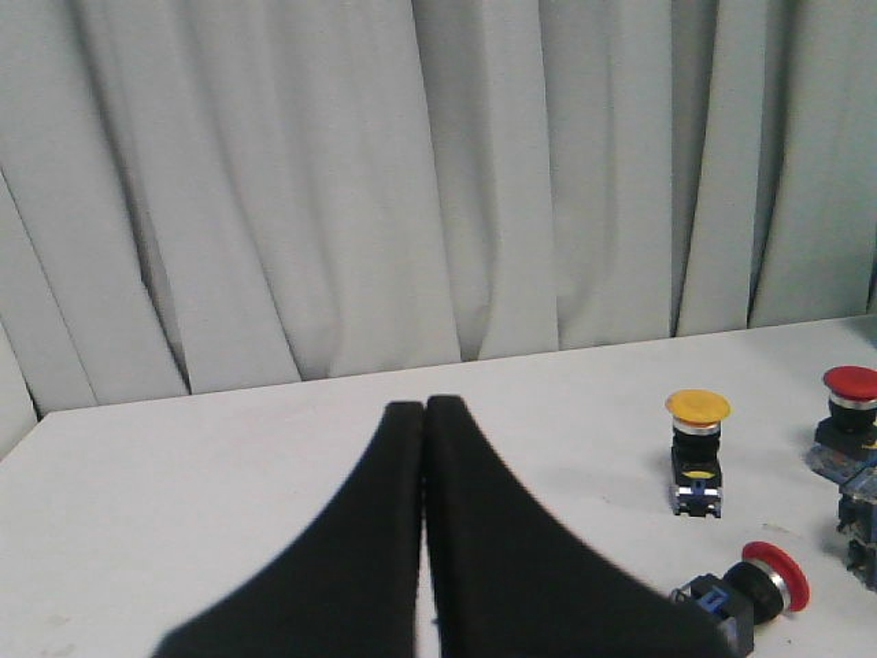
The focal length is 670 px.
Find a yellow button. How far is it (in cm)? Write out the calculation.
Location: (698, 406)
Edges: (668, 408), (732, 408)
Apparent size = 732 - 668 = 64 px
True size ≈ 3.9 cm
Distance = focal length × true size / apparent size = 670 × 3.9 / 64 = 40.8 cm
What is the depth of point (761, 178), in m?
0.648
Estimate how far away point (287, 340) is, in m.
0.661
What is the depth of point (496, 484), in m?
0.090
